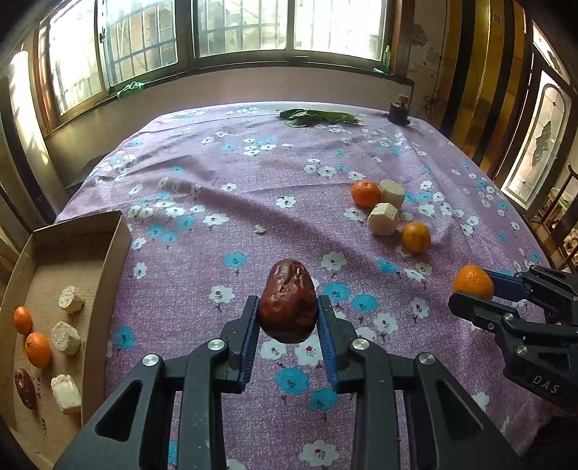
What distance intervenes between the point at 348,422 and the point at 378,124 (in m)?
0.603

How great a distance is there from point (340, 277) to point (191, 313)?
13.2 cm

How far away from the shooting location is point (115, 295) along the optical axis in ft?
0.546

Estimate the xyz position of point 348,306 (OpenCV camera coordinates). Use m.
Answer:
(0.049, 0.051, 0.174)

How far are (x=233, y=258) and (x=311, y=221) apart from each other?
0.290 feet

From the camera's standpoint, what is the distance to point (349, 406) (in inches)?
4.72

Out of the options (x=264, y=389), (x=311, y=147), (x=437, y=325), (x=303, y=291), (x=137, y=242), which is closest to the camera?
(x=303, y=291)

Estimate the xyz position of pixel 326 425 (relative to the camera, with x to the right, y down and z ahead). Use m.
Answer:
(0.025, 0.123, 0.112)

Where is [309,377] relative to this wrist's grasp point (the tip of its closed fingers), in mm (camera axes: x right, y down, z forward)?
(15, 59, 5)

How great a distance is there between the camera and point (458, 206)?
27.0 centimetres

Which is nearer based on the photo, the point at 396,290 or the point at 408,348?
the point at 408,348

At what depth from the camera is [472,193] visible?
308 mm

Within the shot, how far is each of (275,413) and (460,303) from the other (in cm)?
14.6

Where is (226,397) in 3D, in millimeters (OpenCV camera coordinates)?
(-43, 106, 123)

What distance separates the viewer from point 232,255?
20.6cm

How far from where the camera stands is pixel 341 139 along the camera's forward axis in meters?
0.382

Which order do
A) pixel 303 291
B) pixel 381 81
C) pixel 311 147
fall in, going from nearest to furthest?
pixel 303 291 → pixel 311 147 → pixel 381 81

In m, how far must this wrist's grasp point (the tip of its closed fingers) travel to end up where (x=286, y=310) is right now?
0.031

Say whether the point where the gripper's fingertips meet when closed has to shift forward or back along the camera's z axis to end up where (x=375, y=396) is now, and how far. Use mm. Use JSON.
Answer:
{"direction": "back", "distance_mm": 79}

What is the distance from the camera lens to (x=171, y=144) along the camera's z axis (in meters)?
0.380

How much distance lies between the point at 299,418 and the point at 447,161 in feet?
1.757

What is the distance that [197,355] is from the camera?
0.070m

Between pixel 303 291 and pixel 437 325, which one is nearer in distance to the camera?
pixel 303 291

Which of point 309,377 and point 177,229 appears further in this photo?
point 177,229

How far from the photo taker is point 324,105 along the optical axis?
0.547 metres

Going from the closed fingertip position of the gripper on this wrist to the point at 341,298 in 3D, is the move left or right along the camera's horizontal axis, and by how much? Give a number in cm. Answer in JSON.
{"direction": "right", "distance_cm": 4.5}

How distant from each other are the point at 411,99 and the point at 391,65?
10.44 inches
